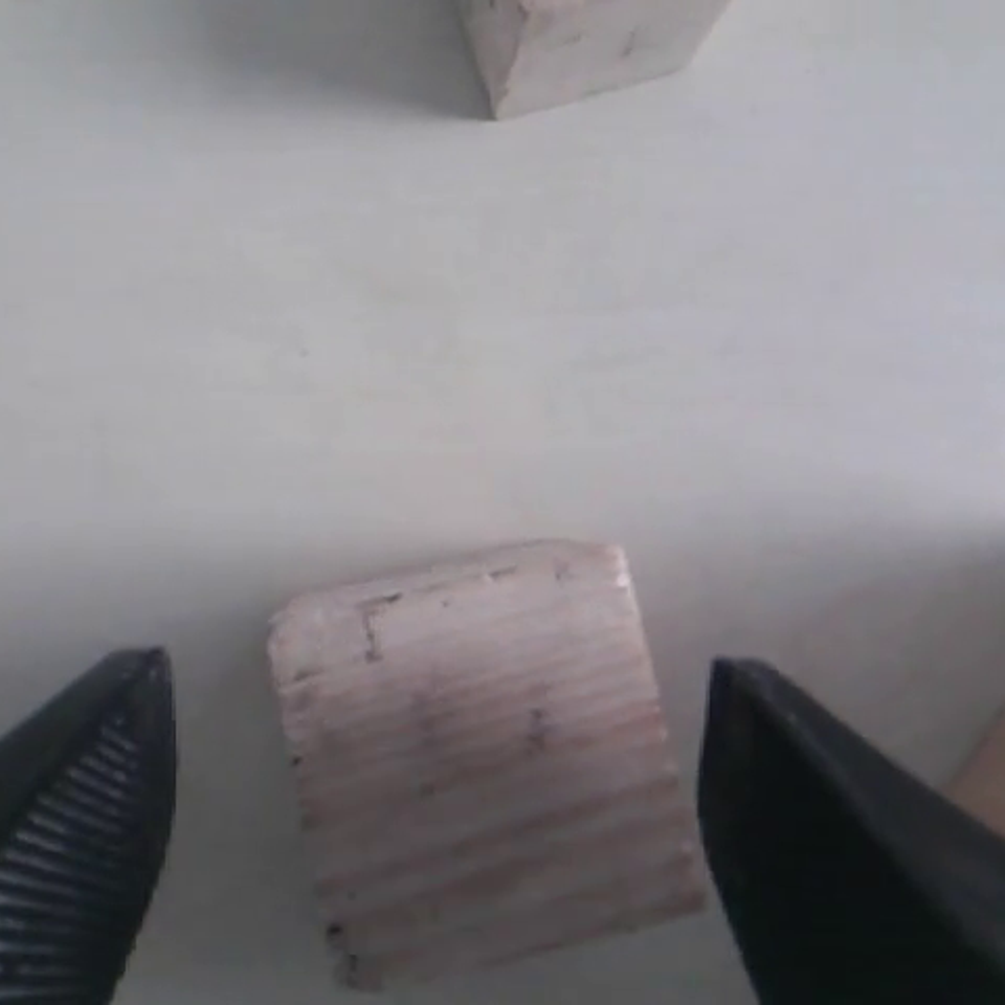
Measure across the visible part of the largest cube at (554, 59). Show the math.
True size ≈ 4.0 cm
Endpoints: (476, 59), (689, 59)
Apparent size = 689 - 476 = 213 px
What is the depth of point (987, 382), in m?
0.197
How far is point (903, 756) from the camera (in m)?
0.191
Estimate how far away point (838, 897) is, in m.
0.086
